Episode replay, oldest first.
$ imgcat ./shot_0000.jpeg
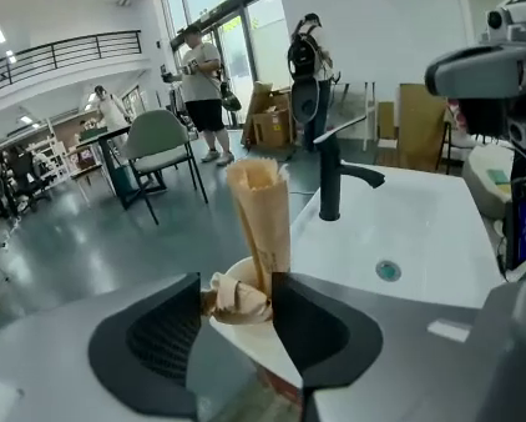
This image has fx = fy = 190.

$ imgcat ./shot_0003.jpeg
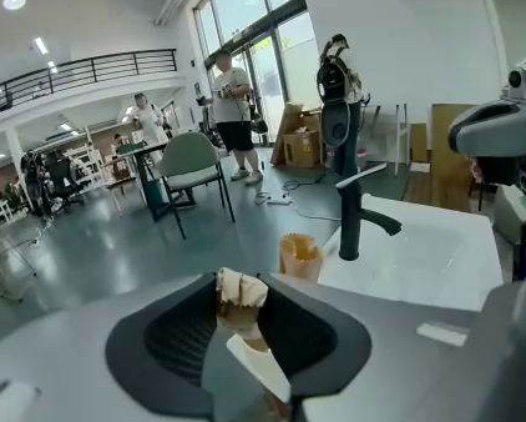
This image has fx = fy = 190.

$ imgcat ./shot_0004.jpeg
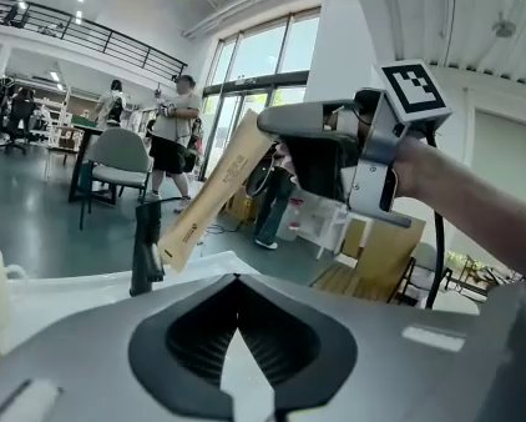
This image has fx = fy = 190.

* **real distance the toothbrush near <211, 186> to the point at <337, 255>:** 255 cm.
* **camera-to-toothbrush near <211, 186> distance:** 21 cm.
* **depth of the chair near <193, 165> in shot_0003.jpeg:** 122 cm.
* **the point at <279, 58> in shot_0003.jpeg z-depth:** 292 cm.
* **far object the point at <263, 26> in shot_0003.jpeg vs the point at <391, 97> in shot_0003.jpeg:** The point at <263, 26> in shot_0003.jpeg.
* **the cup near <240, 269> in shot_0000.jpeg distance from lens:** 22 cm.
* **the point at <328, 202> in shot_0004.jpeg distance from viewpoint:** 239 cm.
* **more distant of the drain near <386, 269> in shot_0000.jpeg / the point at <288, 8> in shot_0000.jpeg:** The point at <288, 8> in shot_0000.jpeg.
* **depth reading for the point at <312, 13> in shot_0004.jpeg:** 275 cm.
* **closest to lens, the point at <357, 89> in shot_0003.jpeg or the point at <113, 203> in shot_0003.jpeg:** The point at <357, 89> in shot_0003.jpeg.
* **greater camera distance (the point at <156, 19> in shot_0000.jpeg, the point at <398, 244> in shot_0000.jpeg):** The point at <156, 19> in shot_0000.jpeg.
